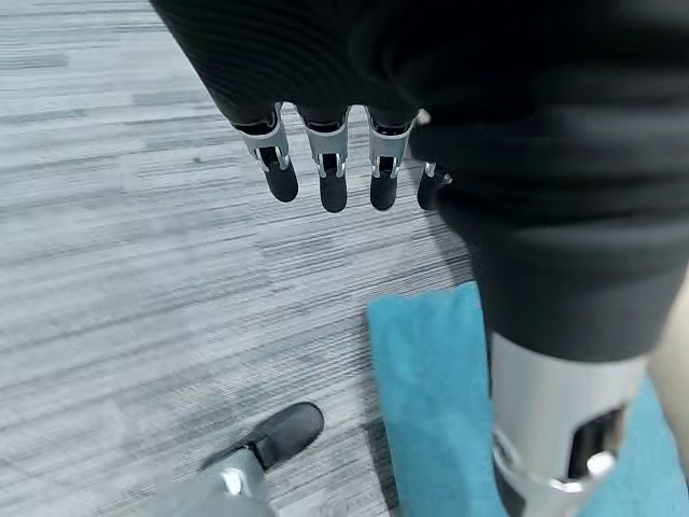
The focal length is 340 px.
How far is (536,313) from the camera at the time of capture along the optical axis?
0.192 feet

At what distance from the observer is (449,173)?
64 mm

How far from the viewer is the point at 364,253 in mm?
660

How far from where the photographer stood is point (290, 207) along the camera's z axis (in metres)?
0.67

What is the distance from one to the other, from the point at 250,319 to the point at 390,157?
1.608 ft

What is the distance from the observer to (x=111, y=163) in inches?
25.70

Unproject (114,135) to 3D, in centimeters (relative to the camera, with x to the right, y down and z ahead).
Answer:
(-47.1, -28.3, 67.1)

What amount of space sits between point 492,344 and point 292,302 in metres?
0.56

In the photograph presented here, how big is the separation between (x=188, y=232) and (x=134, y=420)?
0.33 meters

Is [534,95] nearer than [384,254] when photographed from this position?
Yes

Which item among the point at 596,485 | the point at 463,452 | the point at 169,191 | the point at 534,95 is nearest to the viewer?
the point at 534,95

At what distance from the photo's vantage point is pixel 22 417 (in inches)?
19.95

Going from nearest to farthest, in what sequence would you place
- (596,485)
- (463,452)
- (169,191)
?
(596,485) → (463,452) → (169,191)

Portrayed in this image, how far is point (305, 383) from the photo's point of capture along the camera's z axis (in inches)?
22.52

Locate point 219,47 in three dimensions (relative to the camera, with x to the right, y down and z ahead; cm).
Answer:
(-2.9, -5.0, 7.4)

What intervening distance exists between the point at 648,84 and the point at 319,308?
1.921 ft

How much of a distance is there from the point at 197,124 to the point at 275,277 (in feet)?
1.23

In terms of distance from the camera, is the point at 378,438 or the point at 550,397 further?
the point at 378,438

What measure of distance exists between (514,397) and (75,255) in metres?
0.74

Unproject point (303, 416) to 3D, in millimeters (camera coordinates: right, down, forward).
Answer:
(-74, 210, 512)

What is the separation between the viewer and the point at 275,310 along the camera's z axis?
0.60 meters

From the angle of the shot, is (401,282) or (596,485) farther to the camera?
(401,282)

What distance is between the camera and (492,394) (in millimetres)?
76
